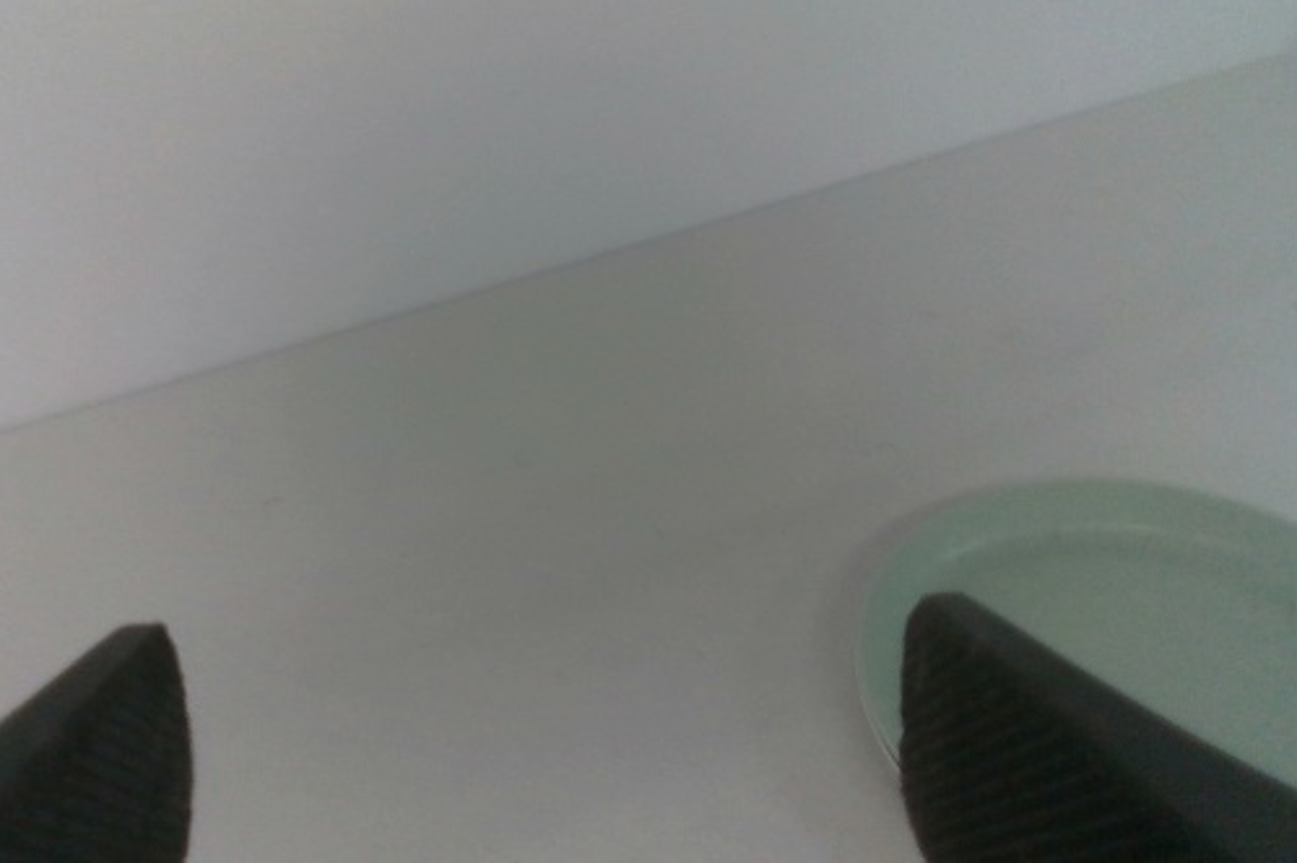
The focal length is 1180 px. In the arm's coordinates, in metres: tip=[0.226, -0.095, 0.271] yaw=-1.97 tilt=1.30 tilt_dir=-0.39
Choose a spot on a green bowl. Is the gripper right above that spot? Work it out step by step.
Green bowl: at (1165, 575)
Where the gripper would land: below the picture
Gap right in the picture ≈ 0.230 m
Gap up in the picture ≈ 0.240 m
Picture right, in the arm's axes = (cos(yaw), sin(yaw)) = (cos(-1.97), sin(-1.97)) = (-0.389, -0.921)
Picture up, in the arm's axes = (-sin(yaw), cos(yaw)) = (0.921, -0.389)
Move = gap right · picture right + gap up · picture up = 0.230 · (-0.389, -0.921) + 0.240 · (0.921, -0.389) = (0.132, -0.305) m
New position = tip + move = (0.226, -0.095) + (0.132, -0.305) = (0.358, -0.400) m
Distance to move = √(0.132² + (-0.305)²) = 0.332 m
Lined up (within 0.02 m)? 0.332 ≥ 0.02, so no
